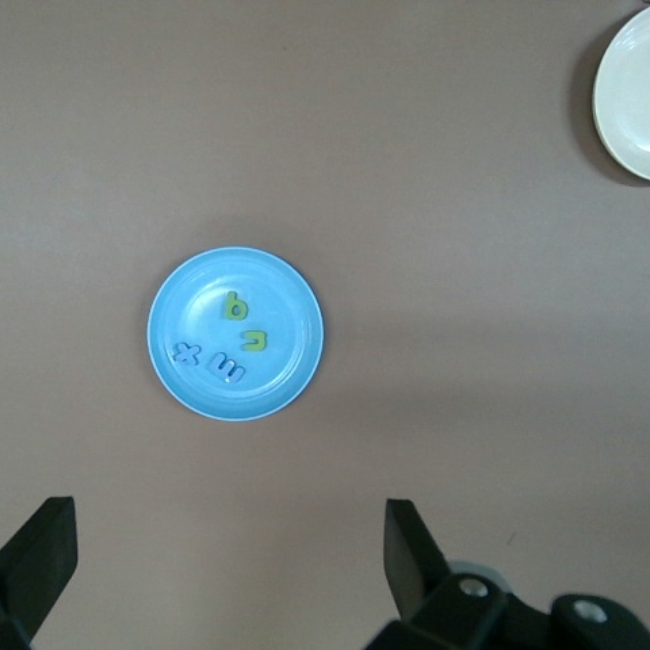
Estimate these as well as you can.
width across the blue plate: 19.9 cm
